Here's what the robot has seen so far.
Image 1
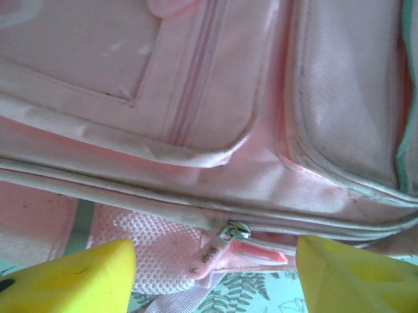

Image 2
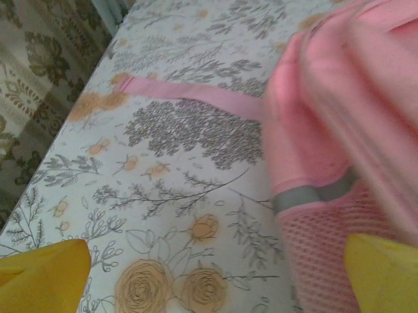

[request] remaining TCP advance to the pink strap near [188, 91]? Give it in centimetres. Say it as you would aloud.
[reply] twenty centimetres
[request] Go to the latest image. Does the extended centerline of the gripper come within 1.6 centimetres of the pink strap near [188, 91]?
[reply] no
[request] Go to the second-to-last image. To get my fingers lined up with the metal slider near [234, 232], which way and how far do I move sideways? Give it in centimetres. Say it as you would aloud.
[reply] one centimetre to the right
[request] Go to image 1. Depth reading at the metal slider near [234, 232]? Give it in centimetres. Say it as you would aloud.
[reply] thirteen centimetres
